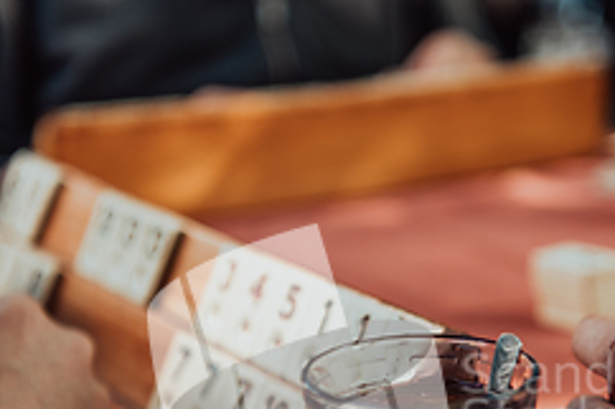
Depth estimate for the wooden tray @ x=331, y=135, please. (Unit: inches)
Somewhere near 42.7 in.
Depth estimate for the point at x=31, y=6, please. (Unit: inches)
Somewhere near 51.7 in.
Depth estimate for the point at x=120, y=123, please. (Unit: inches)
Somewhere near 38.1 in.
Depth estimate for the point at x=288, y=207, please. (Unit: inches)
Somewhere near 42.3 in.
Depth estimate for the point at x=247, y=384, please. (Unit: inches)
Somewhere near 23.8 in.
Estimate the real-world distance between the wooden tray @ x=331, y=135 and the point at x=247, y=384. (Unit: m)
Roughly 0.503 m in a straight line.
